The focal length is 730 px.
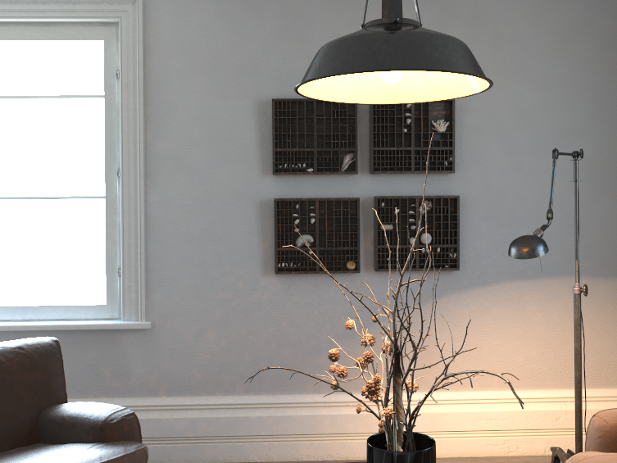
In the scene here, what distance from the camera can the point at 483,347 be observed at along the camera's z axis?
4067 millimetres

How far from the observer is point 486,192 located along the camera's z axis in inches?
159

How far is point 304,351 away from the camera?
4.04 meters

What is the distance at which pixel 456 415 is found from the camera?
13.2ft

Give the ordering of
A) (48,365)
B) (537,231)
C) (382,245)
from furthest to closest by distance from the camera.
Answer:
(382,245), (48,365), (537,231)

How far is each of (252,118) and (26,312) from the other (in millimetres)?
1644

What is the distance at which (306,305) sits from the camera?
13.3ft

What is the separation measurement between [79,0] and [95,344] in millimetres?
1880

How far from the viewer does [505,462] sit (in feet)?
12.9

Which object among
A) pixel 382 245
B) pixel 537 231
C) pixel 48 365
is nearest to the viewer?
pixel 537 231

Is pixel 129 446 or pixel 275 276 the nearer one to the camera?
pixel 129 446

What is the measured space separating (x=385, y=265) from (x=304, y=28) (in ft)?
4.55

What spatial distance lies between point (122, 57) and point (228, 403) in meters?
1.98

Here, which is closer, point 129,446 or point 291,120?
point 129,446

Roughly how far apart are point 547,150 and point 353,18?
1316 millimetres

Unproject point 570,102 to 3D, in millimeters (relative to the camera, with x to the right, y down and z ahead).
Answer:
(1475, -724, 4050)

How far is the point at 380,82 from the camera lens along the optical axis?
2063mm

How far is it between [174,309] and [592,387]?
7.79 ft

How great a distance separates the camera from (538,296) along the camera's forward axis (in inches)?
160

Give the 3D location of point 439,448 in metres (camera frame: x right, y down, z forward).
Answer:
(0.72, 1.20, 4.03)

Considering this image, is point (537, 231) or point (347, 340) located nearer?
point (537, 231)

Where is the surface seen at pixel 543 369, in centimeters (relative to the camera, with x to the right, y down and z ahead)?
(132, 77, 408)

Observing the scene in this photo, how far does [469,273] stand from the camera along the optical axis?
4.06 m
